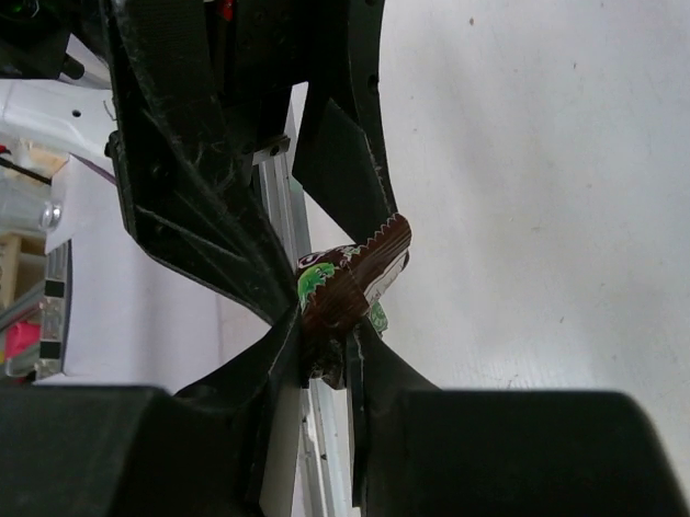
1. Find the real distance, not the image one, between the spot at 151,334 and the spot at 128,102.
516 mm
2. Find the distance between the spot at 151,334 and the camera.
579 mm
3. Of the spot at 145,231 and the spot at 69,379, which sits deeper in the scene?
the spot at 69,379
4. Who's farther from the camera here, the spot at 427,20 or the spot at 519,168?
the spot at 427,20
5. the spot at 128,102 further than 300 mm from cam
no
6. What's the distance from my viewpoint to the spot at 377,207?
186 mm
